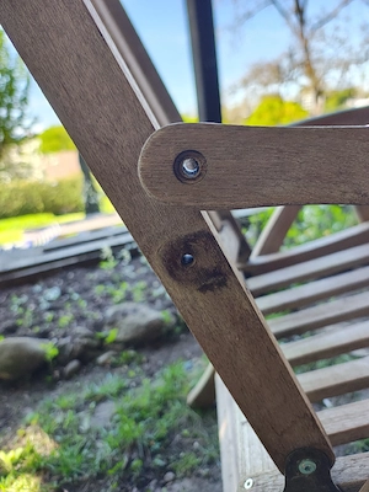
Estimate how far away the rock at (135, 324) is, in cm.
116.0
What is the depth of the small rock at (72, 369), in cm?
97.0
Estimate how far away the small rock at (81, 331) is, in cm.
115.0
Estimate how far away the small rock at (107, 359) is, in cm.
102.0
